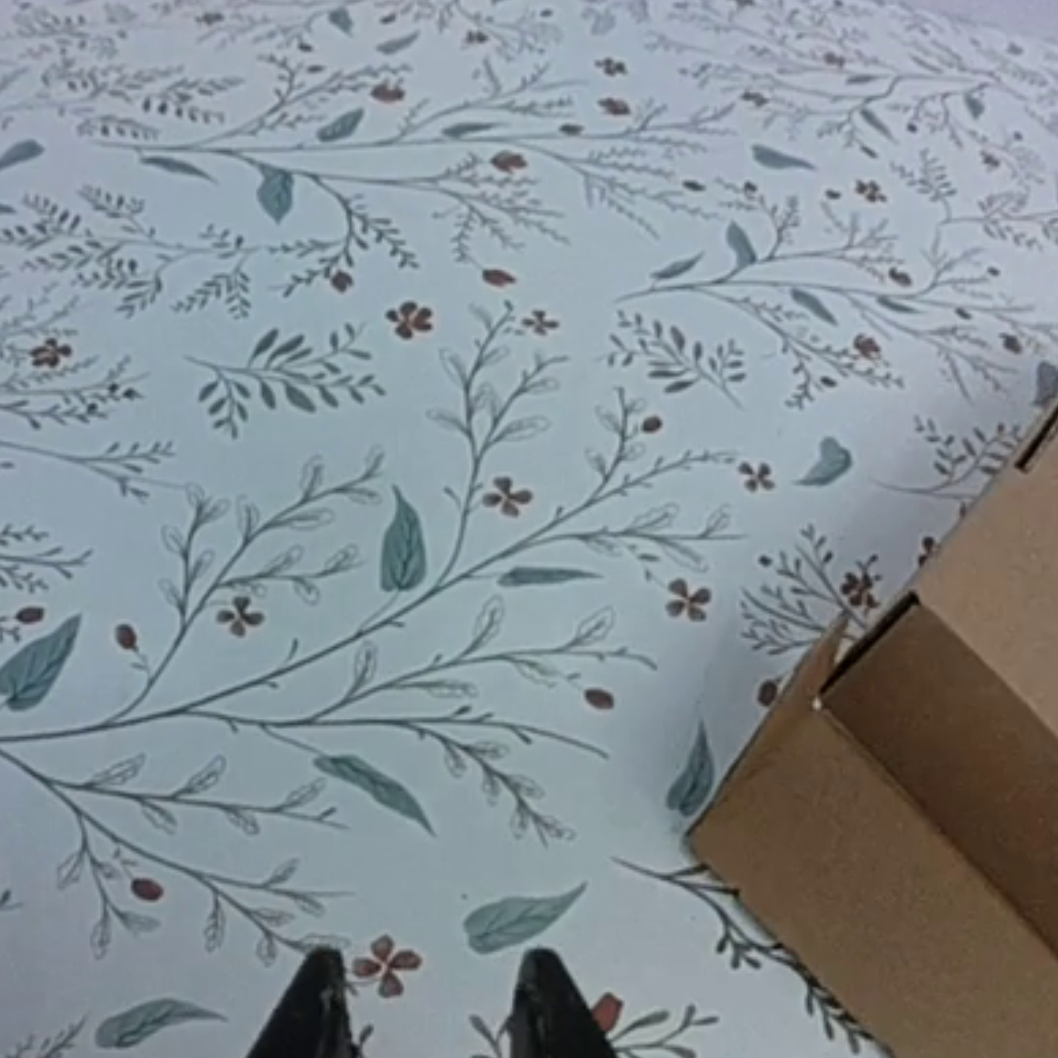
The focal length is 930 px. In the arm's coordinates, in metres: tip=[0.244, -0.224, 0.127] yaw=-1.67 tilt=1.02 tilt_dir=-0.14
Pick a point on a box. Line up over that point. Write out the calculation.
Box: at (1018, 816)
Spot straight below the gripper: (394, 1030)
Offset right in the picture ≈ 0.156 m
Offset up in the picture ≈ 0.038 m
Picture right, in the arm's axes = (cos(yaw), sin(yaw)) = (cos(-1.67), sin(-1.67)) = (-0.099, -0.995)
Picture up, in the arm's axes = (-sin(yaw), cos(yaw)) = (0.995, -0.099)
Move = offset right * picture right + offset up * picture up = 0.156 * (-0.099, -0.995) + 0.038 * (0.995, -0.099) = (0.022, -0.159) m
Target = tip + move = (0.244, -0.224) + (0.022, -0.159) = (0.266, -0.383) m
Length of the move = sqrt(0.022^2 + (-0.159)^2) = 0.161 m
Already lined up (within 0.02 m)? 0.161 >= 0.02, so no
